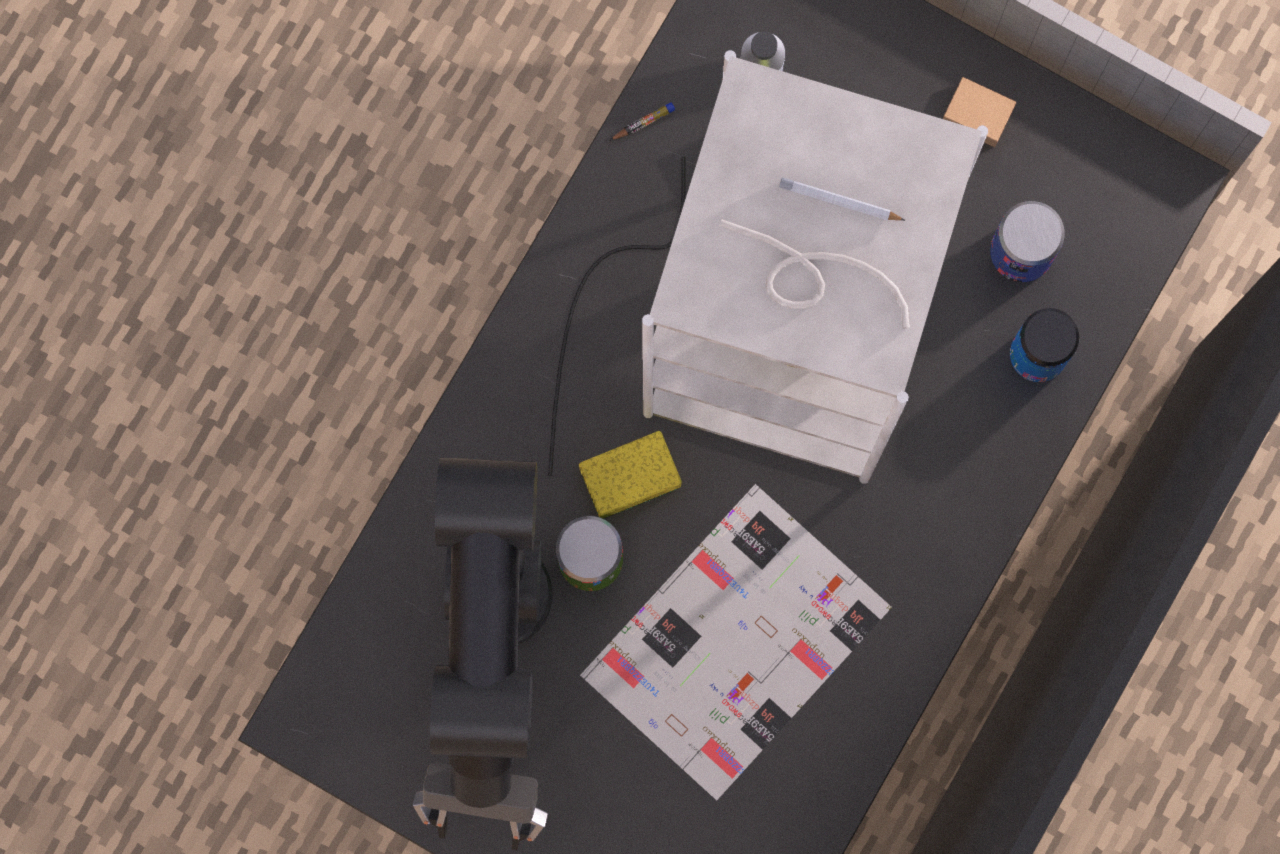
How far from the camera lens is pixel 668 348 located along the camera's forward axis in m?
3.601

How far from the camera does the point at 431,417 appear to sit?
4.010 m

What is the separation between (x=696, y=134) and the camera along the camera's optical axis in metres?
4.057

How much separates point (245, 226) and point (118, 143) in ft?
0.728

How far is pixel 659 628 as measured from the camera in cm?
397.4

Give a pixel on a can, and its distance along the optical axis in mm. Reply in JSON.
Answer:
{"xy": [1044, 345], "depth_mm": 3896}

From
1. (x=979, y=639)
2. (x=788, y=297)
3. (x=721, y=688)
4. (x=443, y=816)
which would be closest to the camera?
(x=788, y=297)

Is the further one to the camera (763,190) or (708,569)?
(708,569)

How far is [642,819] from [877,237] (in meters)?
0.854

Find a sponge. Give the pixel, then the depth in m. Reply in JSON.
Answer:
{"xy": [630, 475], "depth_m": 3.960}

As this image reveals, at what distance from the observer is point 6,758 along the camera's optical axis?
4.901m

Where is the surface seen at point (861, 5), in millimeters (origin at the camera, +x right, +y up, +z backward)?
(259, 493, -4079)

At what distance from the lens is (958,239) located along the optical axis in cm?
403.8

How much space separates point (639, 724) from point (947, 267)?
0.637 metres

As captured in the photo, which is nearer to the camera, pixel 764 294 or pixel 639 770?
pixel 764 294

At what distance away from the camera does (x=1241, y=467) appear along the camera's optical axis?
11.156 ft

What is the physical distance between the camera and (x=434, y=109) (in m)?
5.034

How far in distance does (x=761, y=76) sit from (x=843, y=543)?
2.422 feet

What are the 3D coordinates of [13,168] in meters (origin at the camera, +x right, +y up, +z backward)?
(-0.903, 0.373, -5.024)
